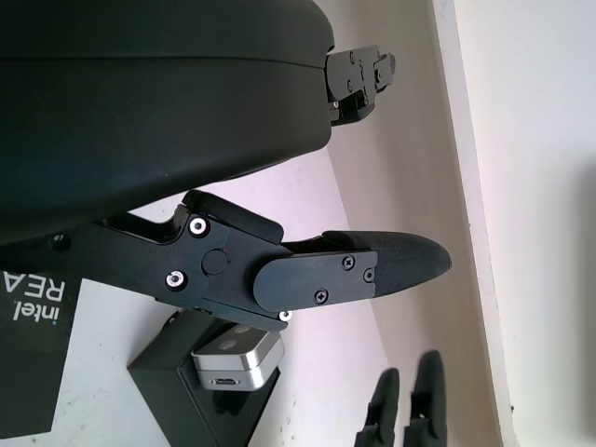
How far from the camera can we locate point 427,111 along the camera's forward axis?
40.4 cm

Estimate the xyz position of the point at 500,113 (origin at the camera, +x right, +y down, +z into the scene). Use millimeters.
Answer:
(213, -112, 380)

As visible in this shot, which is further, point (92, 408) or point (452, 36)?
point (452, 36)

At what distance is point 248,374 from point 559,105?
0.390 metres

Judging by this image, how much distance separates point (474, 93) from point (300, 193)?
21.2 centimetres

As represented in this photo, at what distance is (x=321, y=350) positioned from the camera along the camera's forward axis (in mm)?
371

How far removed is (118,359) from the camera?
161mm

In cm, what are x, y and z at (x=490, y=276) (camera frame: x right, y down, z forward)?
(24.4, 7.1, 45.9)

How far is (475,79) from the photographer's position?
37.5 centimetres

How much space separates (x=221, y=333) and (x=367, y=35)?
0.355m

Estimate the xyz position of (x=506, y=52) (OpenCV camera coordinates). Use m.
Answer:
(0.206, -0.165, 0.356)

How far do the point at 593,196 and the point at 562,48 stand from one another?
15.5cm

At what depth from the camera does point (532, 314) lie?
468 mm

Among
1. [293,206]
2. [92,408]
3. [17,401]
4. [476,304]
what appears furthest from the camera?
[476,304]

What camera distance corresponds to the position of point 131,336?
16.9 centimetres

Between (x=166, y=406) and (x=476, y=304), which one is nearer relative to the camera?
(x=166, y=406)

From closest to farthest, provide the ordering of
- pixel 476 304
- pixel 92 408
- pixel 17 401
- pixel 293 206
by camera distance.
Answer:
pixel 17 401
pixel 92 408
pixel 293 206
pixel 476 304

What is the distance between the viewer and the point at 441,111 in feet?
1.308

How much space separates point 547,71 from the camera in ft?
1.151

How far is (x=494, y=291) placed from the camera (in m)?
0.469

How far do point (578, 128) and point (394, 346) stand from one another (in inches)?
15.34

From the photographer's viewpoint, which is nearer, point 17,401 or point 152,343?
point 17,401

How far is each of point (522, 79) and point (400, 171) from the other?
0.154 metres
